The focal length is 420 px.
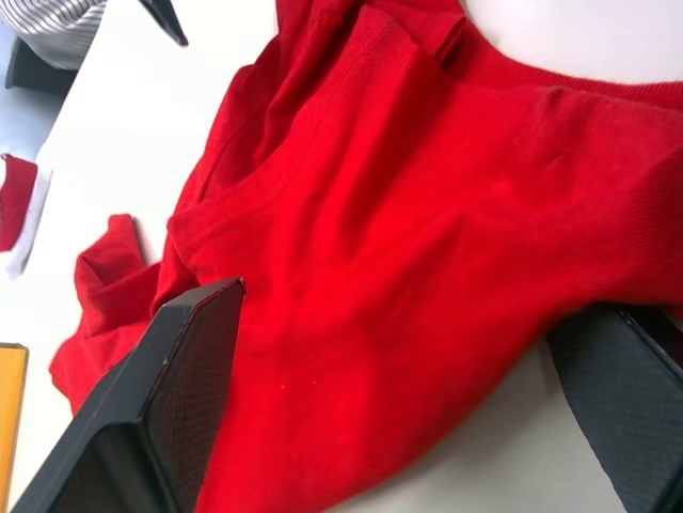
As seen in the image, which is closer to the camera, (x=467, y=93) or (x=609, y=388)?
(x=609, y=388)

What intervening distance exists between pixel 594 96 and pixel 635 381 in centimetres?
5.3

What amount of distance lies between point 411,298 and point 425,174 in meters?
0.03

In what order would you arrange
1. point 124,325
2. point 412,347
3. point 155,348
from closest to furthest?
point 155,348
point 412,347
point 124,325

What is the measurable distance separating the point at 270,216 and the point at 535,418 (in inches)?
3.78

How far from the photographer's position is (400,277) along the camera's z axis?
0.10m

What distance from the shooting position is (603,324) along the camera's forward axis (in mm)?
71

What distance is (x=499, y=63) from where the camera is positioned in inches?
4.43

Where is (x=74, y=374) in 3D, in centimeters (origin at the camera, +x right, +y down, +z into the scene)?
(-15.5, 6.9, 24.2)

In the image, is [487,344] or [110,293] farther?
[110,293]

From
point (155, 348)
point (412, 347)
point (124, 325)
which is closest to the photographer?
point (155, 348)

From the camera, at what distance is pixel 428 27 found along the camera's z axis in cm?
12.1

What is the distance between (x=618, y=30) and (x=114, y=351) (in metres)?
0.22

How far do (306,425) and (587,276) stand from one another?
7.4 cm

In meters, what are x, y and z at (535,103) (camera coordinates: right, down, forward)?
(0.041, -0.033, 0.089)

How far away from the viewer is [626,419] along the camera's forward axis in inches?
2.63

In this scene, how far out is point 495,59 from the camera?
0.11m

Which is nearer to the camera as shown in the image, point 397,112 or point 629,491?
point 629,491

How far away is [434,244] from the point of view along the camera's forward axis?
0.09 m

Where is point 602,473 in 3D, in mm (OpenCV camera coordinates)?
(51, 43, 81)

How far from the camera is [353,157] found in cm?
11.9

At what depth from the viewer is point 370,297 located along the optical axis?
0.327ft

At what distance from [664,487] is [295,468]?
0.254ft
